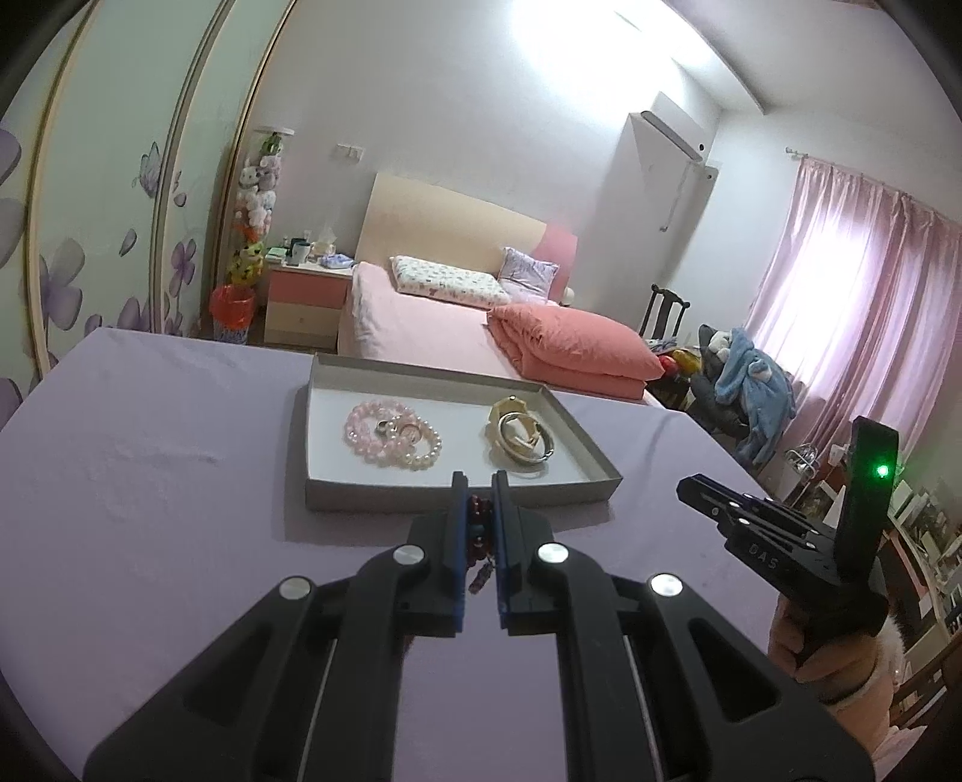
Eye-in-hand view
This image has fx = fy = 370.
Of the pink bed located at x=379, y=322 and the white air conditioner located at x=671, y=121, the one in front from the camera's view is the pink bed.
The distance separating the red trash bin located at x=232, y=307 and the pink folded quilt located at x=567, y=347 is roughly one hundred fifty-eight centimetres.
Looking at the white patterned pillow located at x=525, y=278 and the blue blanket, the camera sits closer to the blue blanket.
